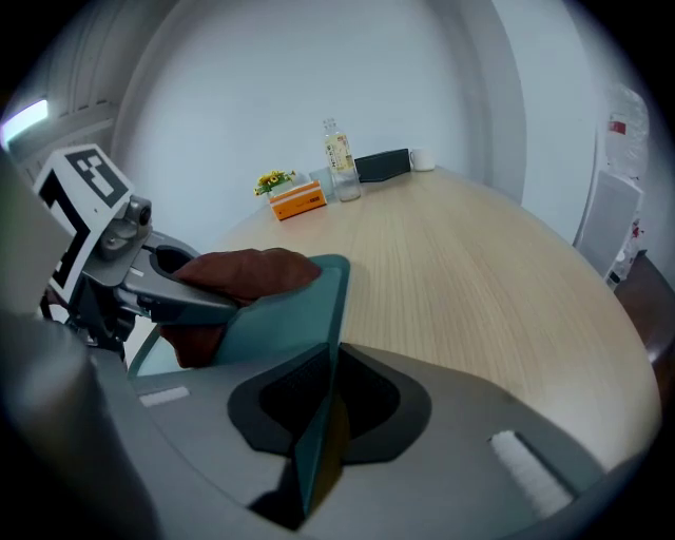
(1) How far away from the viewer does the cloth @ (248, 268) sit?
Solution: 13.2 centimetres.
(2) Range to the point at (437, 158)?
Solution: 59.9 centimetres.
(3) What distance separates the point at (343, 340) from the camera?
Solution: 12.7 centimetres.
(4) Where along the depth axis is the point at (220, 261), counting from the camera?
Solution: 12.7 centimetres.
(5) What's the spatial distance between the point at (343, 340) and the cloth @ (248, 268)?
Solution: 10.5 centimetres.
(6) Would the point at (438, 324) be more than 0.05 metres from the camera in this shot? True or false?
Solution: True.
